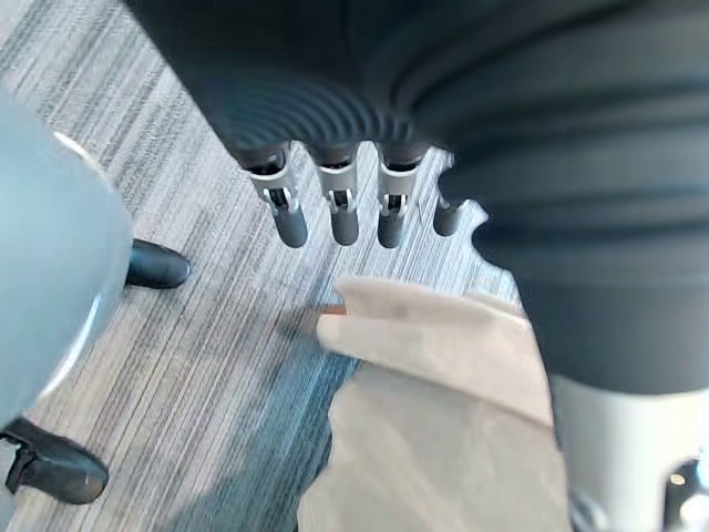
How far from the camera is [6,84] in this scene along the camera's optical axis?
47.7 cm

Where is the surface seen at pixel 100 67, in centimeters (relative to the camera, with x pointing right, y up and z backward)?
(-41.4, 32.9, -52.4)

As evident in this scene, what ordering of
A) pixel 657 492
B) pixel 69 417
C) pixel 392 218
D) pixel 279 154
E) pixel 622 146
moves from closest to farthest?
1. pixel 622 146
2. pixel 657 492
3. pixel 279 154
4. pixel 392 218
5. pixel 69 417

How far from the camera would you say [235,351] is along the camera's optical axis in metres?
0.594

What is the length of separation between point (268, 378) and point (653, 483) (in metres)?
0.612

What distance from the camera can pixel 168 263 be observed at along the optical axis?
0.527 meters

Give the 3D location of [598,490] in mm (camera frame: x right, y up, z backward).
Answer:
(52, -47, -74)

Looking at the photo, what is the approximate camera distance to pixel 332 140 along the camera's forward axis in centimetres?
8.9

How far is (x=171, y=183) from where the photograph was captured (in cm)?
56.0

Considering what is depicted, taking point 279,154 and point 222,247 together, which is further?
point 222,247

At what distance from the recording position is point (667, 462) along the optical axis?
65mm

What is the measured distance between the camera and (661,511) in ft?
0.241

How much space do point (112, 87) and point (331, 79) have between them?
65.9cm

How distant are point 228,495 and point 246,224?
47.4 centimetres

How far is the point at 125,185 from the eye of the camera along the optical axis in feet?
1.762

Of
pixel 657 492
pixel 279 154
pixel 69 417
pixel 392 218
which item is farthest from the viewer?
pixel 69 417

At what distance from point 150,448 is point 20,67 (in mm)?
611

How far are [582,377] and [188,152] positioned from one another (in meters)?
0.650

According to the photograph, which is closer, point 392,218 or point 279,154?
point 279,154

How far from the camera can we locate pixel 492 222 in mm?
67

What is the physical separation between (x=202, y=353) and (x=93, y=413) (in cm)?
17.0

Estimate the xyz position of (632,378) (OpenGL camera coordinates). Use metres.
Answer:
(0.048, -0.018, -0.060)

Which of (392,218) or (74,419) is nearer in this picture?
(392,218)
